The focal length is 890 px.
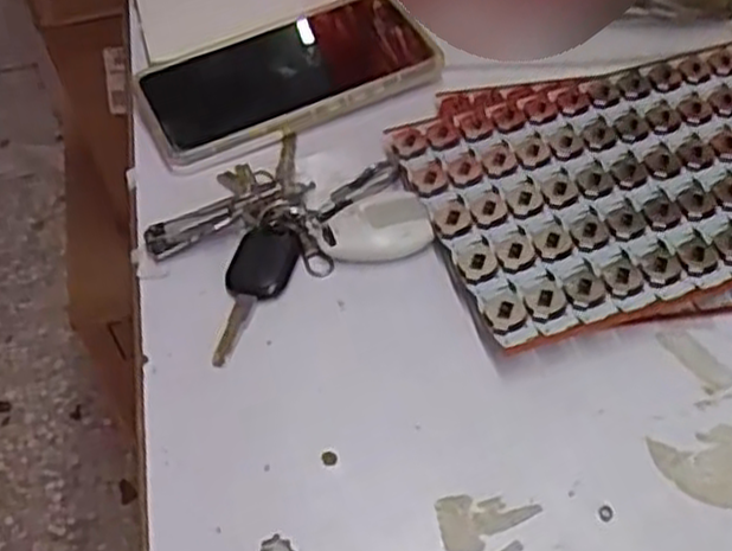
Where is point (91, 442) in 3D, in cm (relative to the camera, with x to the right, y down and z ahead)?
(-39.3, 23.9, 127.5)

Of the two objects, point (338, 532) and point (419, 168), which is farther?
point (419, 168)

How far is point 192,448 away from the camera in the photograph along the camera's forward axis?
1.174 ft

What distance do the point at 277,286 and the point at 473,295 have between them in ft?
0.296

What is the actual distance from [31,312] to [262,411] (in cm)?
118.5

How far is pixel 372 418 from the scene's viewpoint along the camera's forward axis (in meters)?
0.357

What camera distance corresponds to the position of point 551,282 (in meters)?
0.379

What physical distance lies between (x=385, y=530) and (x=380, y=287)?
0.117 meters

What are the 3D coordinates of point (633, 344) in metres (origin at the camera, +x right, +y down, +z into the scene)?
(0.114, 0.029, 0.378)

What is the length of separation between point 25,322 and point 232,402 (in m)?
1.166

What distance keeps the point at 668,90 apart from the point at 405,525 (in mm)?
272

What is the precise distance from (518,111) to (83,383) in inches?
40.76

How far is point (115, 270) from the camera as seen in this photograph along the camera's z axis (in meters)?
0.887

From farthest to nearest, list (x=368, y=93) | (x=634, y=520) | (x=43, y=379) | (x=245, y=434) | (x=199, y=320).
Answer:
(x=43, y=379), (x=368, y=93), (x=199, y=320), (x=245, y=434), (x=634, y=520)

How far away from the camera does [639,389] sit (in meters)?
0.360

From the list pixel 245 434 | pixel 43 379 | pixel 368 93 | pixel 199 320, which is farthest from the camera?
pixel 43 379

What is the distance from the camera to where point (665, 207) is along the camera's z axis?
1.327ft

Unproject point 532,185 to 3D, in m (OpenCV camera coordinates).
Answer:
(0.079, -0.043, 0.419)

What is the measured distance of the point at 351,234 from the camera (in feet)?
1.362

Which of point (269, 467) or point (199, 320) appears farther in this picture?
point (199, 320)

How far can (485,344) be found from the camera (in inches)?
14.81

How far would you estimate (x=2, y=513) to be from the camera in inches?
47.34

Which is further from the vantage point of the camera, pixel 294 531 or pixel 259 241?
pixel 259 241
